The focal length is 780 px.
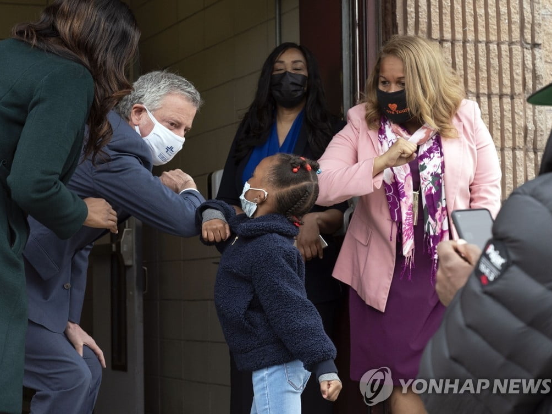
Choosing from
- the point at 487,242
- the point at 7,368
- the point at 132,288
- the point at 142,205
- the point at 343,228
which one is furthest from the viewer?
the point at 132,288

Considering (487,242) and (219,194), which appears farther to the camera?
(219,194)

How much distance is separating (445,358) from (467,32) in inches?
99.2

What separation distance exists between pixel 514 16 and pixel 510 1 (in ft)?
0.25

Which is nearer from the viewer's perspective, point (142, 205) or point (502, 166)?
point (142, 205)

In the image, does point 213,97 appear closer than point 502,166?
No

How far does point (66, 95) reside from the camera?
1937 millimetres

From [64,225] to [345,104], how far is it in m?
1.90

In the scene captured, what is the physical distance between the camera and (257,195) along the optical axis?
9.17 feet

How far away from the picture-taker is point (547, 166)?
1.31 meters

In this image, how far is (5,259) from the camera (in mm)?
1941

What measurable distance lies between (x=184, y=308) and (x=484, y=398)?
14.0ft

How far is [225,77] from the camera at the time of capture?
508 cm

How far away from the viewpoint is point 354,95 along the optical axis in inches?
141

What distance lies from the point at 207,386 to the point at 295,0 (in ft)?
8.25

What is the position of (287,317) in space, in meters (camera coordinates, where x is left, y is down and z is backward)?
(-0.04, 0.36, -2.56)

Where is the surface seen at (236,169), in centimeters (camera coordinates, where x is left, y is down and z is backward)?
(18, -17, -359)

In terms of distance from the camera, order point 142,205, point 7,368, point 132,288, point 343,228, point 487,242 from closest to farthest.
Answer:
1. point 487,242
2. point 7,368
3. point 142,205
4. point 343,228
5. point 132,288

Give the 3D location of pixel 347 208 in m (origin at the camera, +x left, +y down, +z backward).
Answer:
(-0.32, 0.00, -3.46)

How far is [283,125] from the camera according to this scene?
3.60 m

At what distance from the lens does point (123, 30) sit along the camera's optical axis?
86.5 inches

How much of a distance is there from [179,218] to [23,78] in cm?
97

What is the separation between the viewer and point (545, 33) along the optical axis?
12.1 feet
